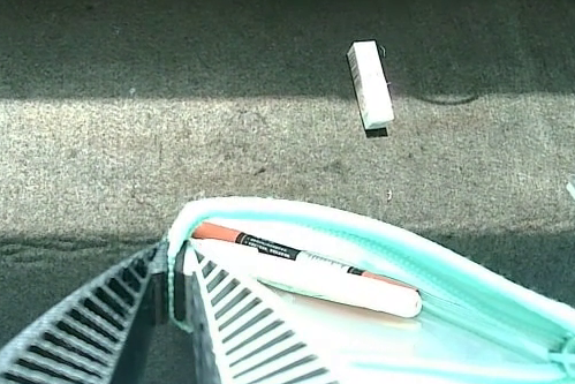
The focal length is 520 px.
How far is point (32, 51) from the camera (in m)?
0.339
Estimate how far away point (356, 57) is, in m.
0.341
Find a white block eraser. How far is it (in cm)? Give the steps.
Position in the image: (370, 83)
Edges: (359, 42), (381, 127)
Size in the image = √((381 − 359)² + (127 − 42)²) = 88 px
True size ≈ 5.9 cm
Depth = focal length × true size / size in the image = 520 × 5.9 / 88 = 34.9 cm
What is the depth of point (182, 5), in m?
0.351
